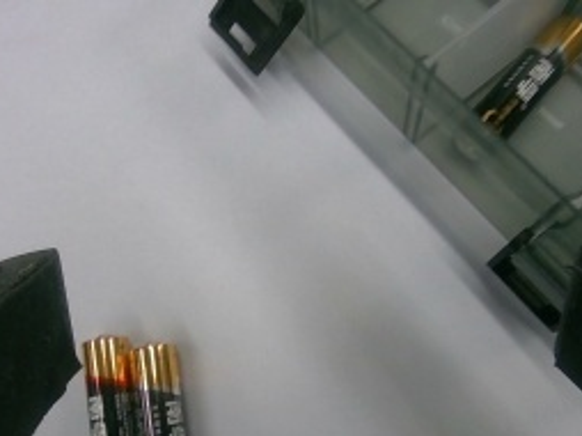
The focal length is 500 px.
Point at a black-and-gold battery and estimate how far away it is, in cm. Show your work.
Pixel: (111, 372)
Opposite edges: (89, 425), (135, 420)
Span in the image = sqrt((135 - 89)^2 + (425 - 420)^2) = 46 px
Real span: about 1.3 cm
Distance from the camera = focal length * real span / span in the image = 500 * 1.3 / 46 = 14.1 cm
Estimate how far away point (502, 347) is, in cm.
14.5
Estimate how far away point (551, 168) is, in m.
0.15
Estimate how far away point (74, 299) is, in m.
0.17
